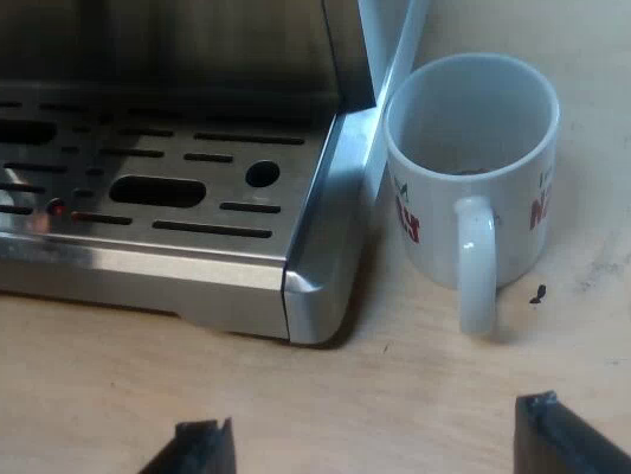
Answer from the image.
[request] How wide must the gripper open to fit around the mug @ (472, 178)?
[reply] roughly 7.5 cm
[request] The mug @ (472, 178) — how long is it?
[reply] roughly 13.9 cm
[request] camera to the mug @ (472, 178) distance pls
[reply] roughly 31.4 cm
